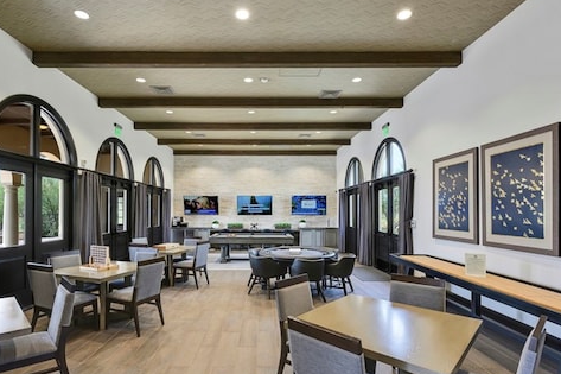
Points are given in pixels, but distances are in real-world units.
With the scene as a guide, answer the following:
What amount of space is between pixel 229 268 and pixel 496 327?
5427mm

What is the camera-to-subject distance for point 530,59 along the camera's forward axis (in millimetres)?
3431

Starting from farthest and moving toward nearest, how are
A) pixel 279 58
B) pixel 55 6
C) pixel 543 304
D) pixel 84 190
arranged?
1. pixel 84 190
2. pixel 279 58
3. pixel 55 6
4. pixel 543 304

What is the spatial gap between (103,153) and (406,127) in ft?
21.1

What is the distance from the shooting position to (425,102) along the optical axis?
5.54 meters

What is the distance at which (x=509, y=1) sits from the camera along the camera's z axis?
11.6 feet

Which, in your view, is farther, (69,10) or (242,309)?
(242,309)

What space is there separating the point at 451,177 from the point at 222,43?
3.82 metres

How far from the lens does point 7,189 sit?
12.7 ft

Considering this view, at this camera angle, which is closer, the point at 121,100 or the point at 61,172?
the point at 61,172

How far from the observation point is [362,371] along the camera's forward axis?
136cm

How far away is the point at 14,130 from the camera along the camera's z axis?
159 inches

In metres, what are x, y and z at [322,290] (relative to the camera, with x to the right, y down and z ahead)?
(0.73, 1.90, 5.39)

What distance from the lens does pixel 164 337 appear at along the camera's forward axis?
3316mm

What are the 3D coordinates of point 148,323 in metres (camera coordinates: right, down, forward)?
(-1.75, 1.80, 3.69)

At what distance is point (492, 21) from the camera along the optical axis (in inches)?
153

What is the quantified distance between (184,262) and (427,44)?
5301 millimetres

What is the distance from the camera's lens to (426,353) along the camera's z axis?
162cm

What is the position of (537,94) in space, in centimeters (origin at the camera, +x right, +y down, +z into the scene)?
(261, -93, 332)

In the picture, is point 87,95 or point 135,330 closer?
point 135,330

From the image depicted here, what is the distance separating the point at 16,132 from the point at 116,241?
3408 mm

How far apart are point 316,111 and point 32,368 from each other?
6.52 m

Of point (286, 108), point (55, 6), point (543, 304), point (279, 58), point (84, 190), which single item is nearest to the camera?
point (543, 304)
